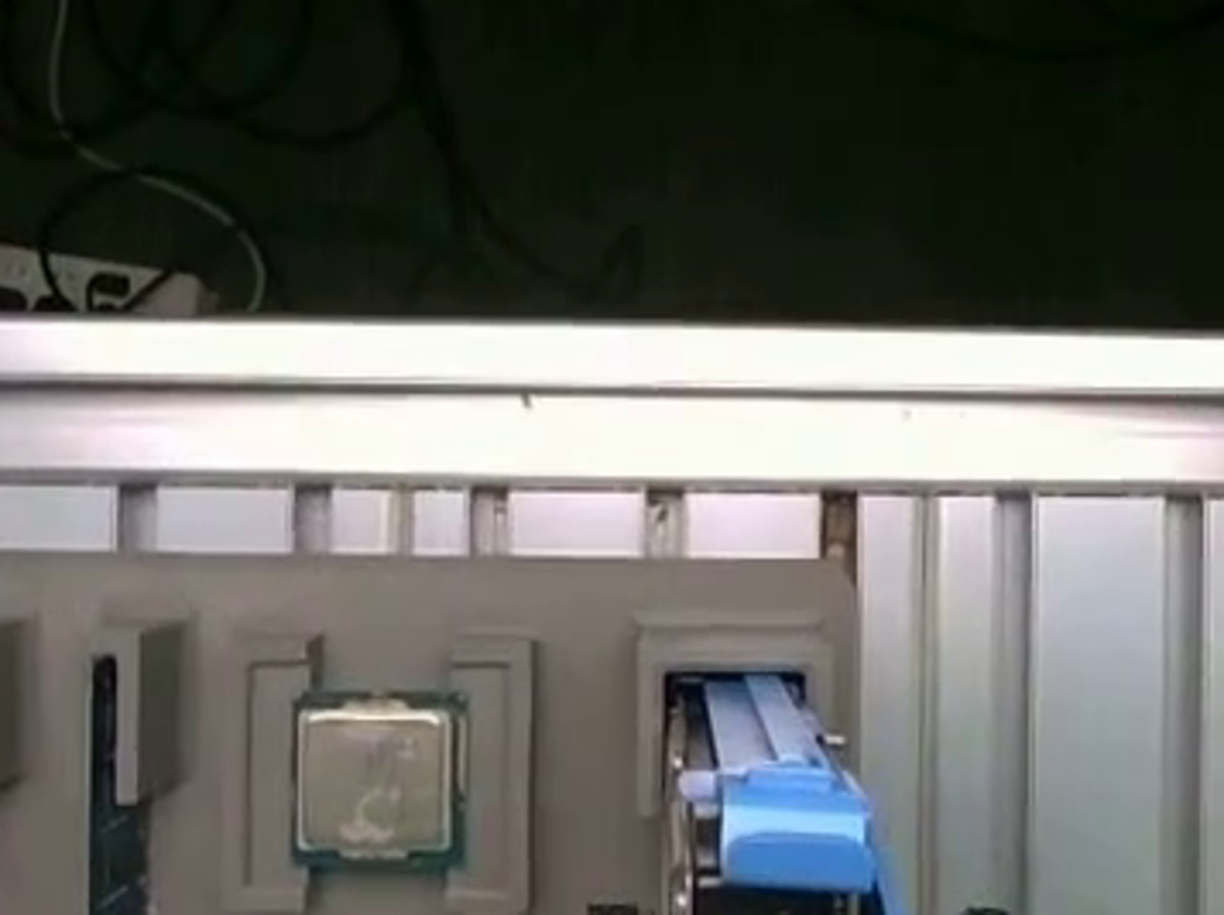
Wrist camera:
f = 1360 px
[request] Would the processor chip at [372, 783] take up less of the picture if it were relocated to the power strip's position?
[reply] yes
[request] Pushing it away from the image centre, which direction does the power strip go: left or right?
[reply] left
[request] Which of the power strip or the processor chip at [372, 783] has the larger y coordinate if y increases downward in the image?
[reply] the processor chip
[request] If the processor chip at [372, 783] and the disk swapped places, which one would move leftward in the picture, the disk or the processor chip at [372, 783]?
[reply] the disk
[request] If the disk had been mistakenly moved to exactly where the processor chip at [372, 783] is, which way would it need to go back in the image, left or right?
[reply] right
